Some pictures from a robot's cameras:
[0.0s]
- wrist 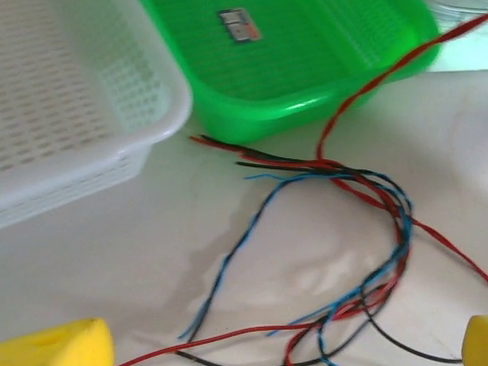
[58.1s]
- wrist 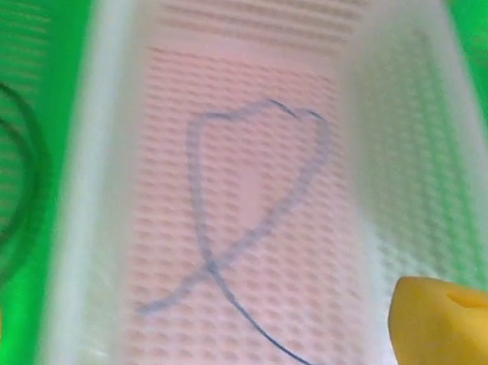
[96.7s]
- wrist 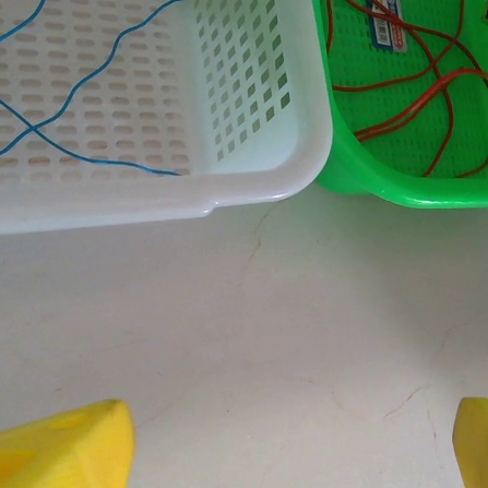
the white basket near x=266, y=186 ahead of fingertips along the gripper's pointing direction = 10.8 cm
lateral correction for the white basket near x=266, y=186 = left: 1.1 cm
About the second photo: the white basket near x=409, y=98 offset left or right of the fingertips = right: 17.0 cm
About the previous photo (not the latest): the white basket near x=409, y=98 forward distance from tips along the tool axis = 28.1 cm
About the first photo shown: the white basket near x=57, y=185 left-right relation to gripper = left
